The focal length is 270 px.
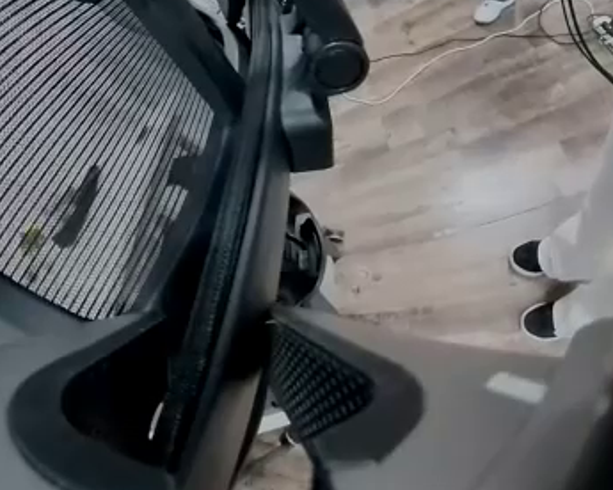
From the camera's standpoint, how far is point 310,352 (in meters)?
0.096

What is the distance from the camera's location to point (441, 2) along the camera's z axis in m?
1.035

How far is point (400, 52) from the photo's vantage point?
1094mm

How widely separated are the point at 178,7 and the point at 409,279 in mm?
910

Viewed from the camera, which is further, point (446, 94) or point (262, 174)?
point (446, 94)

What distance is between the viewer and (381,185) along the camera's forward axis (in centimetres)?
100.2

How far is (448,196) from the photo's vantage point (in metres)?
0.878

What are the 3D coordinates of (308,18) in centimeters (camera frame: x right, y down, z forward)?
(0.8, -11.2, 10.8)

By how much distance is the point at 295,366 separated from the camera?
0.105 metres

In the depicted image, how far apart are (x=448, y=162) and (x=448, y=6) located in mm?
906

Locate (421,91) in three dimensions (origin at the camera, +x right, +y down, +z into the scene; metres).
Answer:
(0.512, -0.596, 1.008)

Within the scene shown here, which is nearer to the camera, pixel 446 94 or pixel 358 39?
pixel 358 39

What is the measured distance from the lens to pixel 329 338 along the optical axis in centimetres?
9.4

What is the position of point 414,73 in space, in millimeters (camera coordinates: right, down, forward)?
(518, -706, 1040)

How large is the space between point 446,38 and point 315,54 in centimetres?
135.5

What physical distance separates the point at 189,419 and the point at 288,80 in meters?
0.171

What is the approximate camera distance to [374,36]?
1.186 m

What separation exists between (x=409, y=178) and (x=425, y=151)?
0.119 meters

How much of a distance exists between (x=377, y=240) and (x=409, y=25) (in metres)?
1.102

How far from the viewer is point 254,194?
11.3 cm
